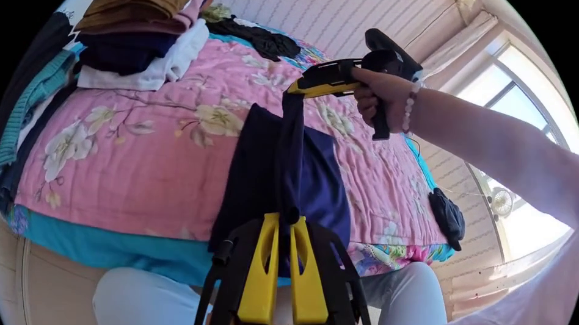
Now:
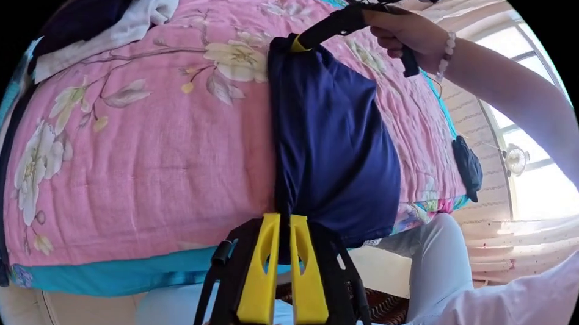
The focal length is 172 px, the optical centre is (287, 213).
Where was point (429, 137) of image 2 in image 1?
[392, 187]
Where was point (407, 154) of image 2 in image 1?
[360, 199]
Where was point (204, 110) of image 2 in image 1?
[185, 150]
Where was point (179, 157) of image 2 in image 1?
[162, 174]
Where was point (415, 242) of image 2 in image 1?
[386, 291]
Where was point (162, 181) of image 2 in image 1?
[147, 186]
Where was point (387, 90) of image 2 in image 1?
[347, 147]
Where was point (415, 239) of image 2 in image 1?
[386, 288]
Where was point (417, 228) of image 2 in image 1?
[388, 276]
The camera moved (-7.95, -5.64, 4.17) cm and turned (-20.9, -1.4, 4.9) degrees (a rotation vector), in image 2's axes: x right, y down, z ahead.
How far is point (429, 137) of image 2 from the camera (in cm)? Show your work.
Match in image 1: (392, 187)
Lens distortion: too large to triangulate
Depth by eye ≈ 37.2 cm
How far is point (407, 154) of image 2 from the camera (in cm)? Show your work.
Match in image 1: (360, 199)
Lens distortion: too large to triangulate
Depth by eye ≈ 29.5 cm
